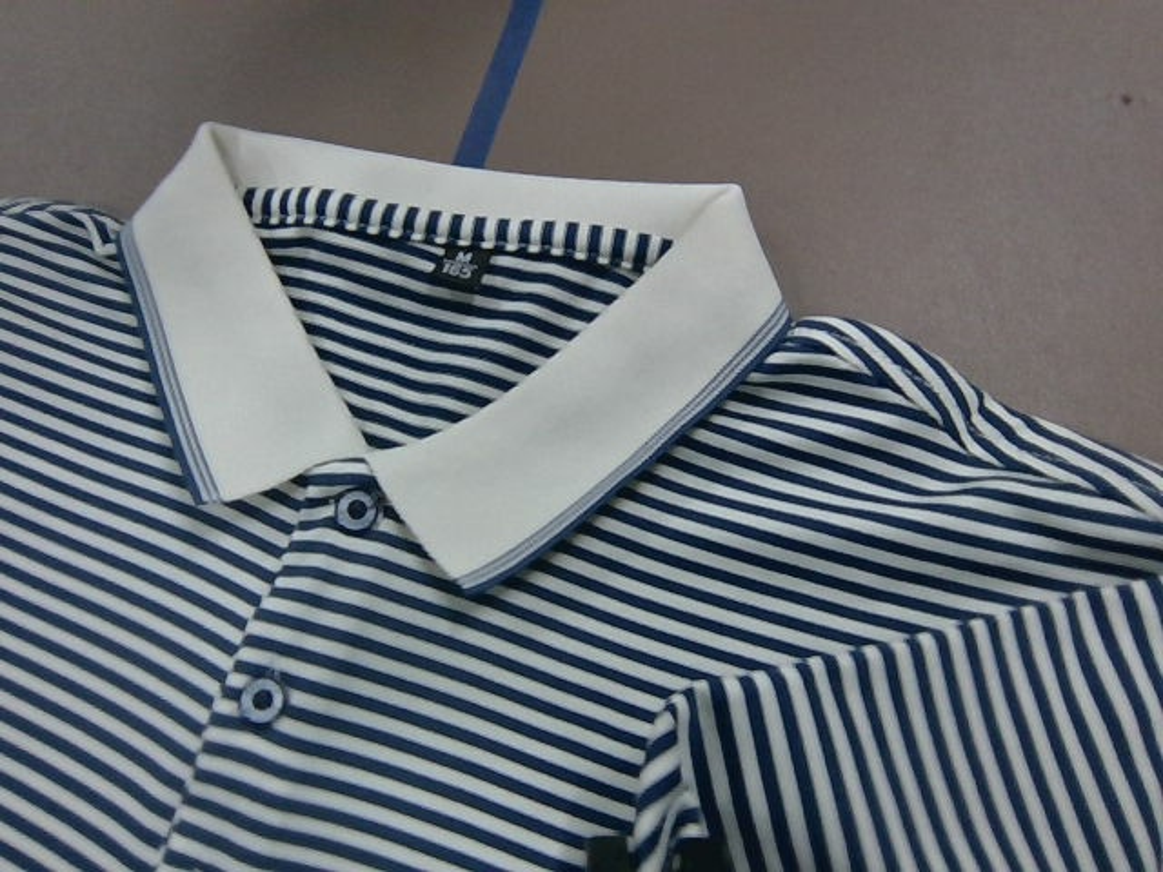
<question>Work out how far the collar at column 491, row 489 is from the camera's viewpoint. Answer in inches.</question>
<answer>8.5</answer>
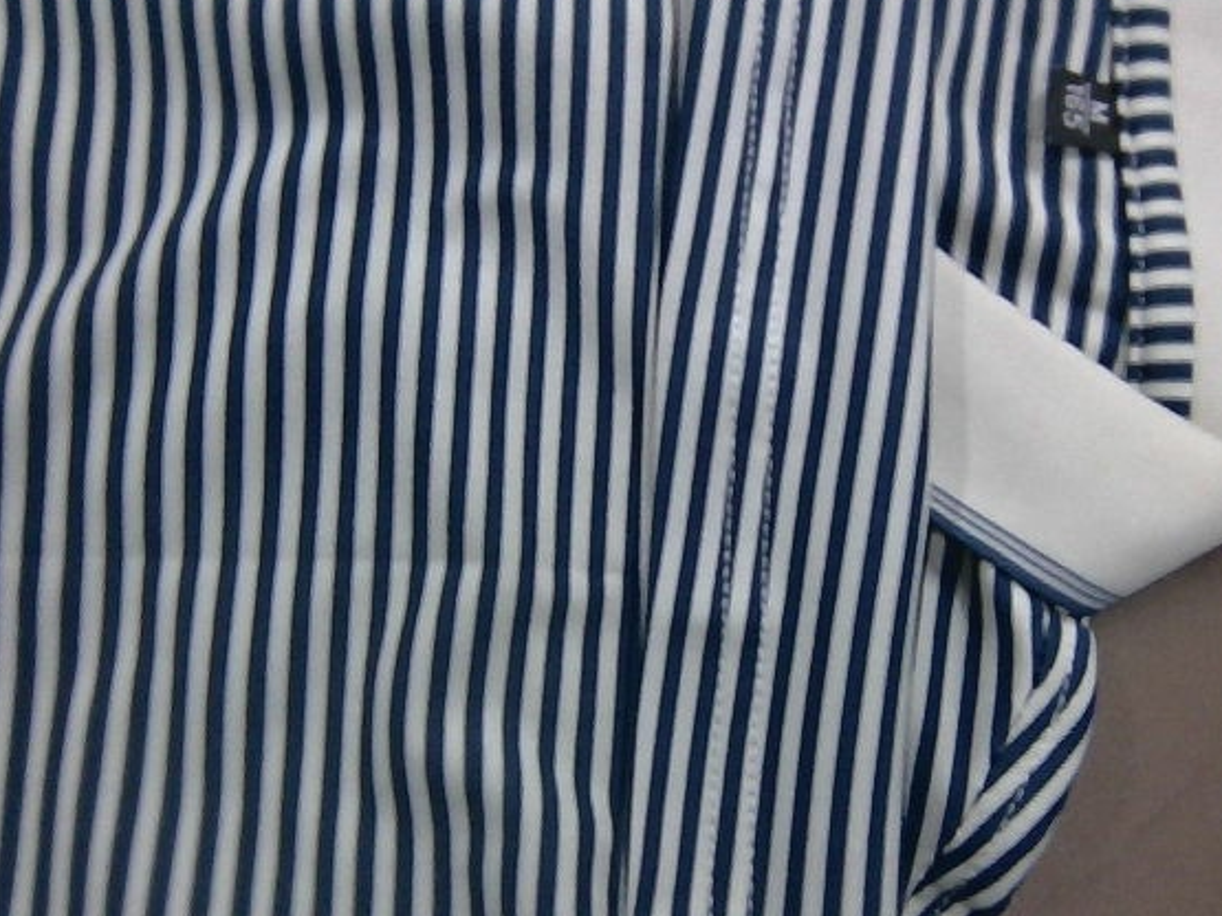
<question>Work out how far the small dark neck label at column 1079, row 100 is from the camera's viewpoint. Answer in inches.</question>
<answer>7.3</answer>
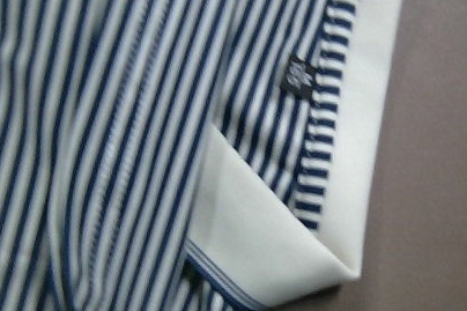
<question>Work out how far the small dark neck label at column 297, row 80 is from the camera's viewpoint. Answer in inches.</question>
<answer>8.1</answer>
